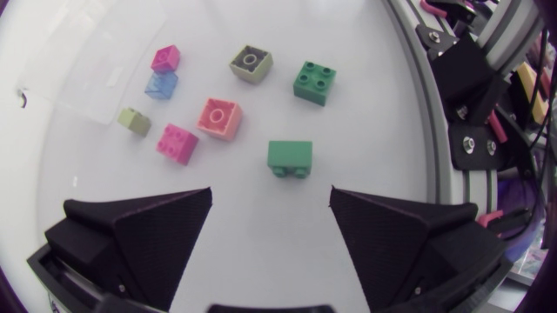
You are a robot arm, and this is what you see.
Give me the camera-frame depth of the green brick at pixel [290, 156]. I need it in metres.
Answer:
The green brick at pixel [290, 156] sits about 0.139 m away.
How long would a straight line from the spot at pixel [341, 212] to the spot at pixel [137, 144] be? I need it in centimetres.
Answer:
Approximately 23.3 cm.
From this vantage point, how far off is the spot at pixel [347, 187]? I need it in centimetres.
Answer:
15.4 cm.
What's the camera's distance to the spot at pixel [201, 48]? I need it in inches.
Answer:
9.2 in, roughly.
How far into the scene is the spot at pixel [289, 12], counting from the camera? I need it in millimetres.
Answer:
Roughly 228 mm.
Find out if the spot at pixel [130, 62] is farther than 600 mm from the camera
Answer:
No
